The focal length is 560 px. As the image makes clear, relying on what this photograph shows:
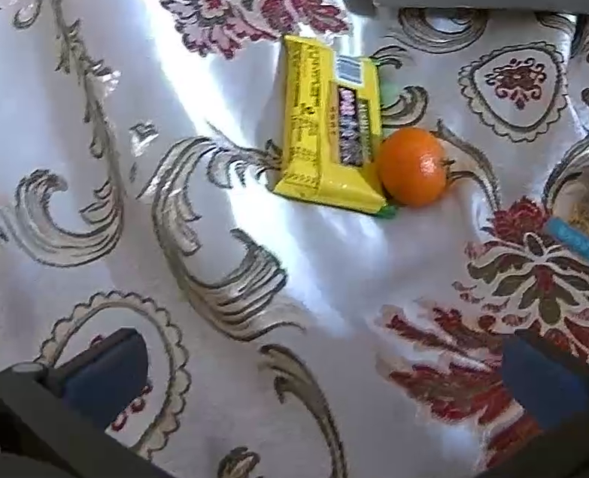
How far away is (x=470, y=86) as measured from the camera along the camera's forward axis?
0.285 metres

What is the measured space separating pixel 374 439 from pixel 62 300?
0.445 feet

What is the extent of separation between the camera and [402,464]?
0.170 metres

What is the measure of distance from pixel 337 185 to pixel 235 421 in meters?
0.115

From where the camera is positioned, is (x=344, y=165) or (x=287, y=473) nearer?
(x=287, y=473)

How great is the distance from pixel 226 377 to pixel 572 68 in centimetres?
25.7

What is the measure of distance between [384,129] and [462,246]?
7.8 cm

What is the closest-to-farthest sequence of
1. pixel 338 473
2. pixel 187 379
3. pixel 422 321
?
pixel 338 473 → pixel 187 379 → pixel 422 321

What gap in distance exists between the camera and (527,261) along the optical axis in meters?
0.240

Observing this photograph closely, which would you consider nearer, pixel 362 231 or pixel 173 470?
pixel 173 470

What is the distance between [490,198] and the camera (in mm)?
259

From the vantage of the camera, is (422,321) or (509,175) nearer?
(422,321)

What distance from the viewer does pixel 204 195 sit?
0.697 ft

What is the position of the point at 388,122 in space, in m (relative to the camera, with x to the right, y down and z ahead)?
(0.050, -0.062, 0.289)

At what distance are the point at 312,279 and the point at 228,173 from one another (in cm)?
5.7

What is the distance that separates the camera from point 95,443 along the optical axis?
0.073 meters

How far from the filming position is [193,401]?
20.0cm

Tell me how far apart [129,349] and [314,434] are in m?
0.081

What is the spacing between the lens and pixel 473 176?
263mm

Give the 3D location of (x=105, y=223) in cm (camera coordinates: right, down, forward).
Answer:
(-8.5, -0.6, 24.2)

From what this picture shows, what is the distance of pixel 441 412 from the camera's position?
0.175m

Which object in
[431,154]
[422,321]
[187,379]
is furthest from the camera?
[431,154]

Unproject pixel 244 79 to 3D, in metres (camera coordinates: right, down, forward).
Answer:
(-0.027, -0.083, 0.284)
